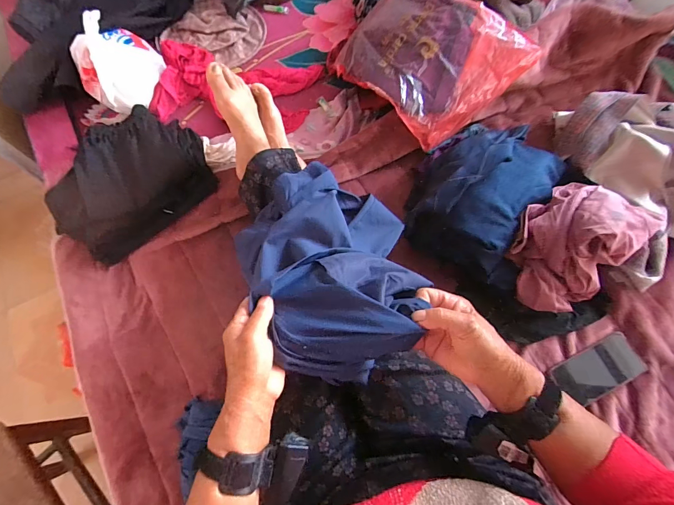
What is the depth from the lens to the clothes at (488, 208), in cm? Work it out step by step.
Edges: (525, 125), (462, 272)
Real span across the view ~ 30.9 cm
Span in the image = sqrt((525 - 462)**2 + (272 - 125)**2) = 160 px
Focal length ~ 350 px
Distance = focal length * real span / span in the image = 350 * 30.9 / 160 = 67.6 cm
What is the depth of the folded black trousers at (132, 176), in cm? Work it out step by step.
Edges: (56, 230), (193, 131)
Real span across the view ~ 37.0 cm
Span in the image = sqrt((193 - 56)**2 + (230 - 131)**2) = 169 px
Distance = focal length * real span / span in the image = 350 * 37.0 / 169 = 76.6 cm
